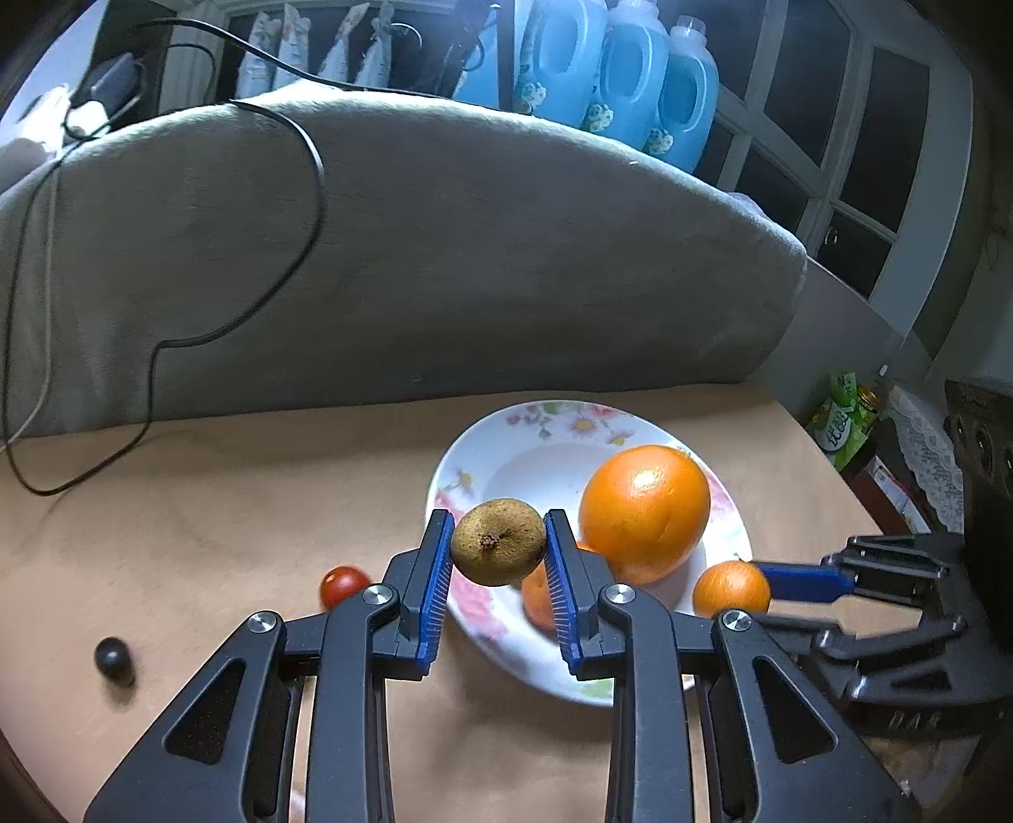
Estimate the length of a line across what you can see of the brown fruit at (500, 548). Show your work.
True size ≈ 2.4 cm
Edge pixels: (483, 503), (514, 581)
Size in the image = √((514 - 483)² + (581 - 503)²) = 84 px
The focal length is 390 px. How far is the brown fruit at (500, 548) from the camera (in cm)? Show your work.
Depth = focal length · true size / size in the image = 390 · 2.4 / 84 = 11.1 cm
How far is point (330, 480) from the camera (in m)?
0.198
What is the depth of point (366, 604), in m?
0.074
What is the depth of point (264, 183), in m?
0.133
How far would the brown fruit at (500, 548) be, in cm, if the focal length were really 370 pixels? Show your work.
Depth = focal length · true size / size in the image = 370 · 2.4 / 84 = 10.6 cm
